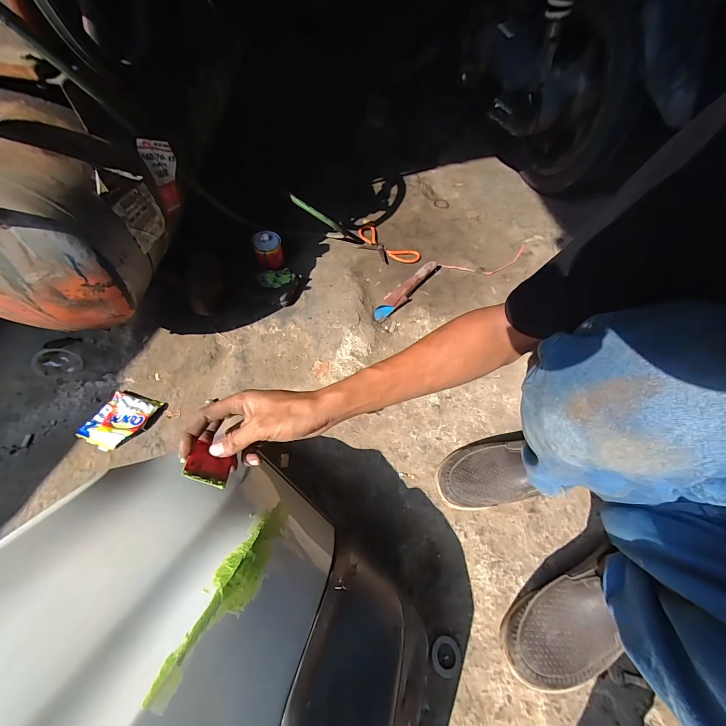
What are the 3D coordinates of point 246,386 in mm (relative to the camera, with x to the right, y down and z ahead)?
(-259, 52, 679)

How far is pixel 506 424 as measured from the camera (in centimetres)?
64.4

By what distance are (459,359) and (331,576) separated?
29.5 cm

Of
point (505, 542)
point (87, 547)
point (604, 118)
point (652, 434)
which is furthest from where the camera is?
point (604, 118)

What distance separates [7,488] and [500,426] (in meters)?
0.932

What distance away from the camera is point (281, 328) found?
749mm

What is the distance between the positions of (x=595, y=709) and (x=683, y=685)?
307 mm

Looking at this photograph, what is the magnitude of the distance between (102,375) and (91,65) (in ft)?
1.738

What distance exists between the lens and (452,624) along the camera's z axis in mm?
467

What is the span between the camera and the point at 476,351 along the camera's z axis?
388 mm

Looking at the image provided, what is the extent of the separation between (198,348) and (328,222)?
0.447 meters

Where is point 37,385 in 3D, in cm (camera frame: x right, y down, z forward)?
(-65.7, 4.5, 61.7)

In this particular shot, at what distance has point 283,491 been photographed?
1.581 feet

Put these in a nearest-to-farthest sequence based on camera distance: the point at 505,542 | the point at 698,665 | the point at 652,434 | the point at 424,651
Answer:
the point at 652,434, the point at 698,665, the point at 424,651, the point at 505,542

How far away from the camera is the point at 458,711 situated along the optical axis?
415 millimetres

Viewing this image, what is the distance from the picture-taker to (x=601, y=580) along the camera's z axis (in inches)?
16.75

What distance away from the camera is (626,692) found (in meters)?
0.431

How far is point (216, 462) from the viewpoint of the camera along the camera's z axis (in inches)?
12.99

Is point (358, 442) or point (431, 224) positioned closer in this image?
point (358, 442)

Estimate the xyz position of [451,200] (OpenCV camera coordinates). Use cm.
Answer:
(30.7, -56.2, 105.9)

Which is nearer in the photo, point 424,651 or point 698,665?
point 698,665

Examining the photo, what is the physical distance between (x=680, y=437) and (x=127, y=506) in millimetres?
517

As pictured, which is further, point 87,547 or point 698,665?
point 87,547
